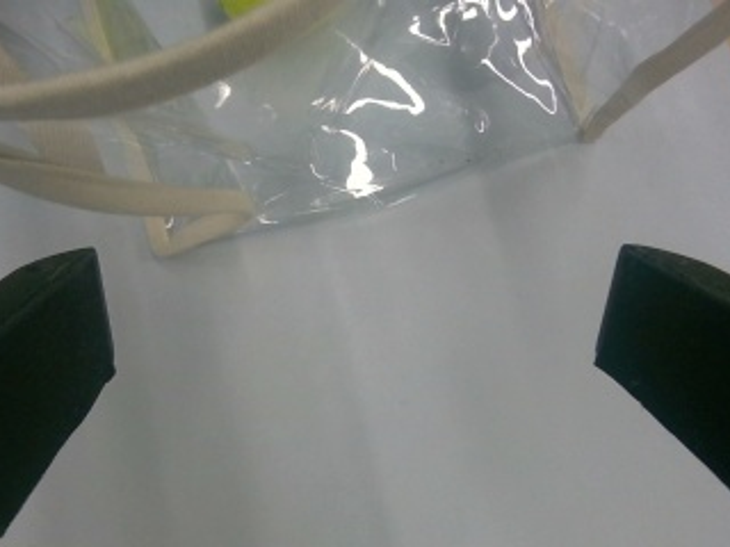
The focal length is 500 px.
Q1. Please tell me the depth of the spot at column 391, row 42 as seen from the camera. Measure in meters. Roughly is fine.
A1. 0.28

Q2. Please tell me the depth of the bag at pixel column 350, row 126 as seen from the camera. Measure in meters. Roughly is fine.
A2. 0.27

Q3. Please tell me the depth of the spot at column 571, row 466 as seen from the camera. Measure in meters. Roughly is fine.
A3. 0.26

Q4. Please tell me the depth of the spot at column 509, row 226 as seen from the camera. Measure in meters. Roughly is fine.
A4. 0.28

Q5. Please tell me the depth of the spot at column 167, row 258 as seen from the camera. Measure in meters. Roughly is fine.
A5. 0.25

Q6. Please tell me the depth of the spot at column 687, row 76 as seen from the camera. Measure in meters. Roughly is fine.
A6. 0.30

